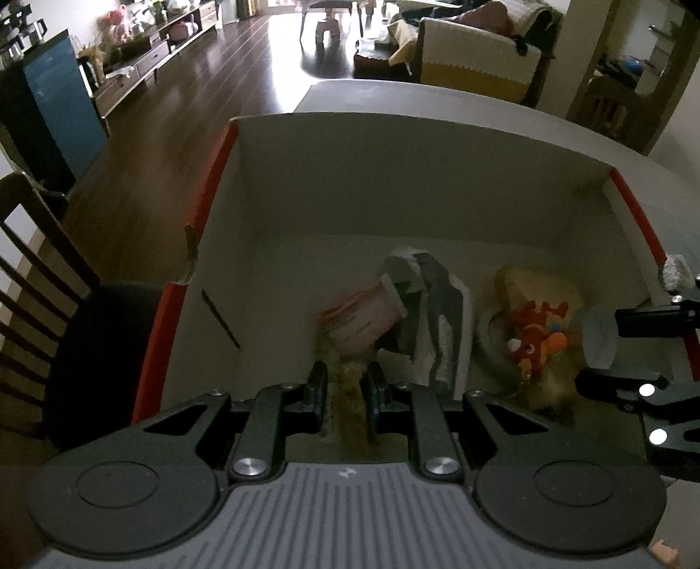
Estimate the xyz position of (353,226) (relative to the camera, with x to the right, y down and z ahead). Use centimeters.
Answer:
(0.5, -5.2, 25.2)

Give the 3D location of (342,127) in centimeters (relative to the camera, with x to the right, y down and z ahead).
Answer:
(-0.2, -10.0, 17.9)

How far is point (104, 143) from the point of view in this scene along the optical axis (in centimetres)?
152.9

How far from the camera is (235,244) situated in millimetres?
186

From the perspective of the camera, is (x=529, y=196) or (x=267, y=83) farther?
(x=267, y=83)

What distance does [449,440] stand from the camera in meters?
0.069

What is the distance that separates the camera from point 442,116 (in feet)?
1.228

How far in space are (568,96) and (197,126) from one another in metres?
2.320

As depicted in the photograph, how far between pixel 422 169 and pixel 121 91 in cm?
247.8

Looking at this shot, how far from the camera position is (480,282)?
0.790 feet

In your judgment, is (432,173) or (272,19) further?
(272,19)

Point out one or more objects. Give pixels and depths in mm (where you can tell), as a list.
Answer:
- pink pouch (363, 322): 172 mm
- open box (438, 184): 215 mm
- blurred yellowish snack packet (348, 394)

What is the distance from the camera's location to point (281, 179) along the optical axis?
210 millimetres

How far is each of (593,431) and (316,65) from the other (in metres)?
2.721

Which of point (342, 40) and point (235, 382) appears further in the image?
point (342, 40)

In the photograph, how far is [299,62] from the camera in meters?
2.126

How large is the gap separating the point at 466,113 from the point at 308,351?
0.390 meters

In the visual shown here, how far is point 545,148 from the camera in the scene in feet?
0.583
